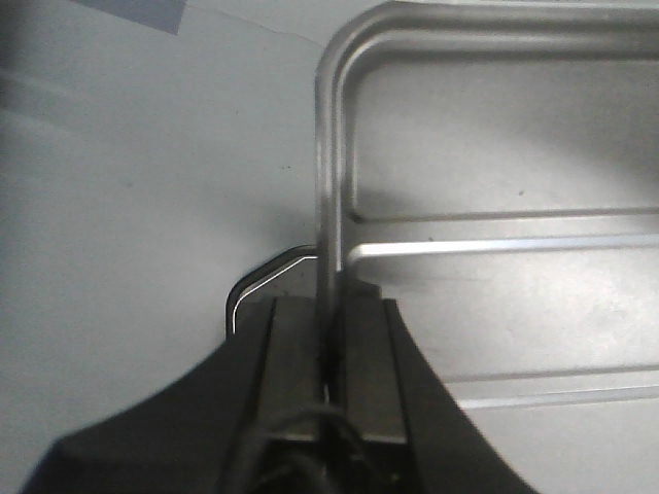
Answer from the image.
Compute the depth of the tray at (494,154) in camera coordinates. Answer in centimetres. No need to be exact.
14
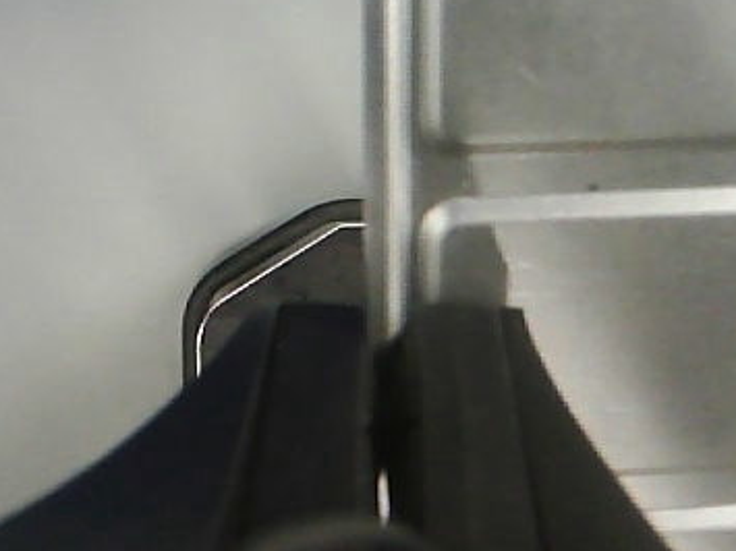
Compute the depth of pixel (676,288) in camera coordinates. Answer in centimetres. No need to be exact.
14
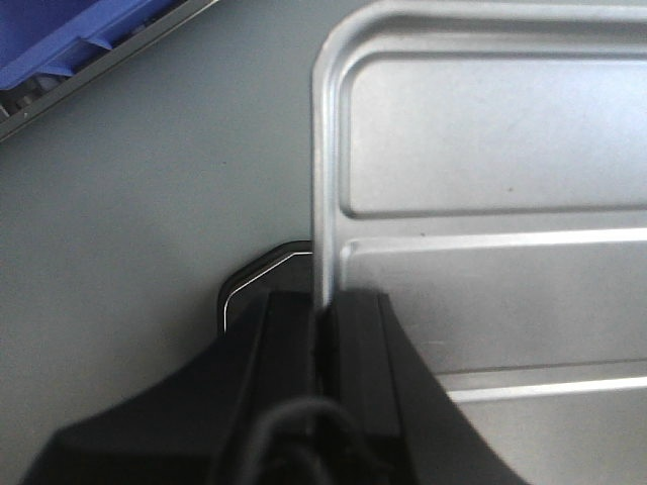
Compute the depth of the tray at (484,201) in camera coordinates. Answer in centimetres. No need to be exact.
13
